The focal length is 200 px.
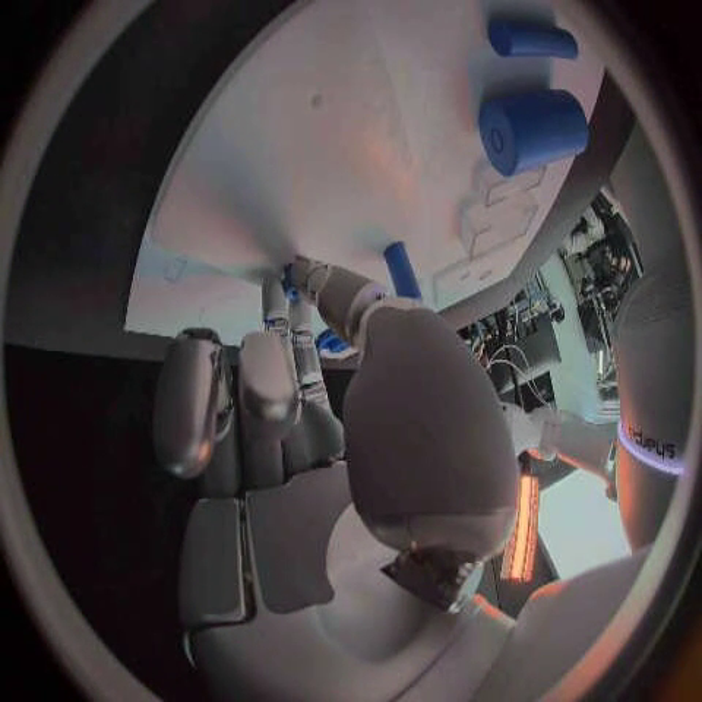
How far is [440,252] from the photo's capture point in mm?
171

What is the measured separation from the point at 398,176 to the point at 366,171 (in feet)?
0.07

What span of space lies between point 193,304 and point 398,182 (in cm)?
16.0

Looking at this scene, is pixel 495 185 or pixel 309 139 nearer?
pixel 309 139

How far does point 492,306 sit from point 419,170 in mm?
602

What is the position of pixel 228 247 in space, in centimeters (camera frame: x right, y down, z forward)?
(-6.9, -4.8, 9.8)

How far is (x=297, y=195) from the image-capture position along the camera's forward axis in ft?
0.29

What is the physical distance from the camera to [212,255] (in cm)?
9.7

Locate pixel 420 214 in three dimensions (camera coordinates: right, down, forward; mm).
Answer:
(53, -77, 122)

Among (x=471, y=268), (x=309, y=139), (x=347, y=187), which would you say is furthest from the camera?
(x=471, y=268)

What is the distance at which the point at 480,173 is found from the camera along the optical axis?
3.70 inches

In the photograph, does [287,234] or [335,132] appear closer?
[335,132]

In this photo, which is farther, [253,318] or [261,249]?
[253,318]

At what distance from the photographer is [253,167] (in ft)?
0.22

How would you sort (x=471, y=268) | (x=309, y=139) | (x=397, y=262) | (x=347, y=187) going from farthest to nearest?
1. (x=471, y=268)
2. (x=397, y=262)
3. (x=347, y=187)
4. (x=309, y=139)

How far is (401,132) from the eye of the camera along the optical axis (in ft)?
0.23

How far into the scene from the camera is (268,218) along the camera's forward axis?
0.304 feet

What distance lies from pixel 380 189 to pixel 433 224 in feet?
0.20

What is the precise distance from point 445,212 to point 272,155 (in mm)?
123

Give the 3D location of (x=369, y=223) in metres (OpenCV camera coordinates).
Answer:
(0.015, -0.067, 0.120)

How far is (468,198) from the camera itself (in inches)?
4.47

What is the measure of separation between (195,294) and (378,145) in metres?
0.14

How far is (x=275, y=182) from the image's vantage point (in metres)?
0.08
